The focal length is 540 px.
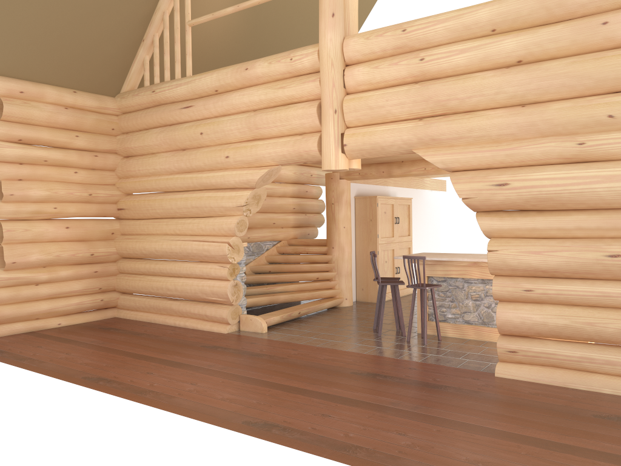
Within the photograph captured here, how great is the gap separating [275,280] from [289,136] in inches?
150

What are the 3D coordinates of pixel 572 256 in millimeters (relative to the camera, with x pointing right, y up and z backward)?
(2871, -262, -5887)

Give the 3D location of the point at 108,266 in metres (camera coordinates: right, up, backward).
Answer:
(-4.01, -0.67, -10.66)

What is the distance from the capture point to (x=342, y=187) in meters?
11.6

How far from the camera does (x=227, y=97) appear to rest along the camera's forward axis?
29.5ft

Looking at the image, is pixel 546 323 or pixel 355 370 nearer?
pixel 546 323

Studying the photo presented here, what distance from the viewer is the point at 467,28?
6604 mm

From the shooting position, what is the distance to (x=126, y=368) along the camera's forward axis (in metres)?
6.95

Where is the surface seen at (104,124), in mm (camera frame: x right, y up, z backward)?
(-4021, 2108, -10472)

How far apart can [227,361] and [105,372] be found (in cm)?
153

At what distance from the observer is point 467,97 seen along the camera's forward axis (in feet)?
21.6

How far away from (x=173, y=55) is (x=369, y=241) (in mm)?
5760

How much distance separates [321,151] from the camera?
793cm

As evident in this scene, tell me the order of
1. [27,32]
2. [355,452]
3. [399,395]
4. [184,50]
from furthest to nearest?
[184,50], [27,32], [399,395], [355,452]

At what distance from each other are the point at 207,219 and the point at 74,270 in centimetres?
285

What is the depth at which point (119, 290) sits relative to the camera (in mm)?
10827

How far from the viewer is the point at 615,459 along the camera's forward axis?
4.14 meters

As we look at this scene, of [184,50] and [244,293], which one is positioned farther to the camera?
[184,50]

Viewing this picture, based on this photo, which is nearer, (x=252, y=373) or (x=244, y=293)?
(x=252, y=373)

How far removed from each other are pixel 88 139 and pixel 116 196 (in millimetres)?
1218

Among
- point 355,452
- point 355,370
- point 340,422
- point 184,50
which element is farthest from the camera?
point 184,50

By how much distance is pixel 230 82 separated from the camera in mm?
8953

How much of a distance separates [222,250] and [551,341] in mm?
5195
